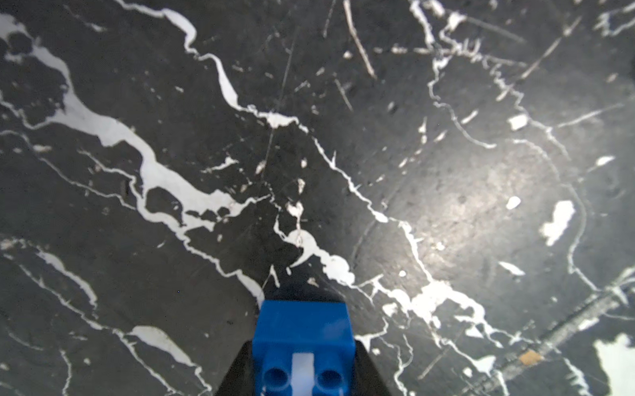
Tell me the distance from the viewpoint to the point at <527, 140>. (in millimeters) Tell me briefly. 87 mm.
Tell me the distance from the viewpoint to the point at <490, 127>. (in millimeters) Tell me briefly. 85 mm.
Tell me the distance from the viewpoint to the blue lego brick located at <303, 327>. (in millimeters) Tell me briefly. 86 mm.
